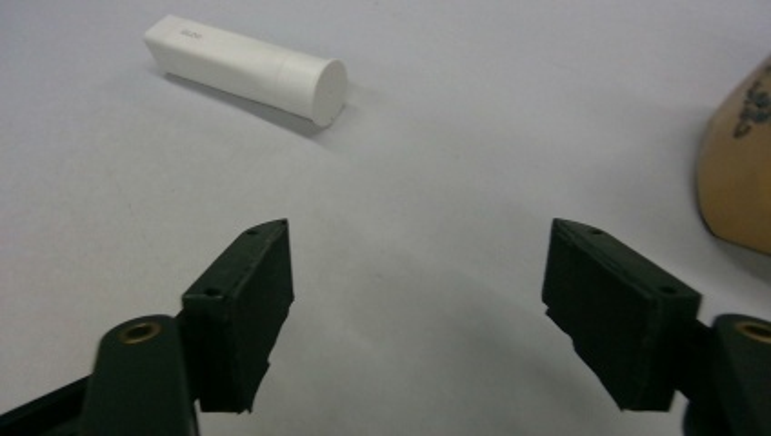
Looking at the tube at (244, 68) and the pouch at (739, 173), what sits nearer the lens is the pouch.
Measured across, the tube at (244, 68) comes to 0.024 m.
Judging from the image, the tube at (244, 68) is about 0.091 m long.
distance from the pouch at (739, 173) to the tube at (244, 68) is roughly 0.176 m
